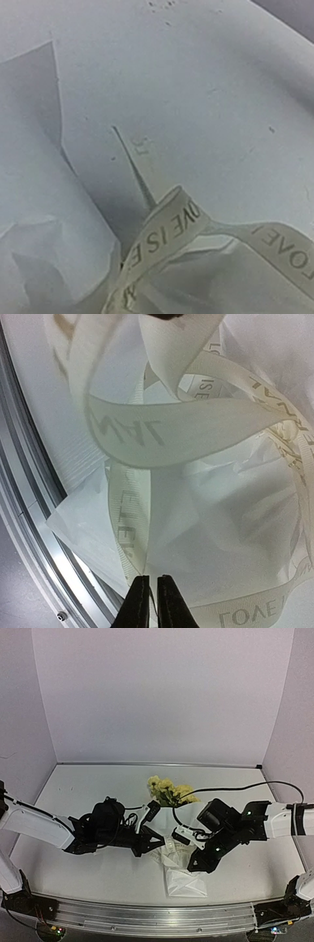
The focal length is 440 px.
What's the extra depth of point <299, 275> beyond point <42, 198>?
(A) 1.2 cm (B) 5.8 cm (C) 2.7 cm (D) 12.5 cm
(B) 5.8 cm

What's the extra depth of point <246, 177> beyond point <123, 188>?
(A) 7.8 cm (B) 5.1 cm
(B) 5.1 cm

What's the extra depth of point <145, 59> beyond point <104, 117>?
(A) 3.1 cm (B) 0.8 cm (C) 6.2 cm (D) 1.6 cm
(C) 6.2 cm

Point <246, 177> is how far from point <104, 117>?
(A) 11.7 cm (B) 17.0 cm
(A) 11.7 cm

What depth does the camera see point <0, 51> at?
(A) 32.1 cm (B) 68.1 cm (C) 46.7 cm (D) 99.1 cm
(A) 32.1 cm

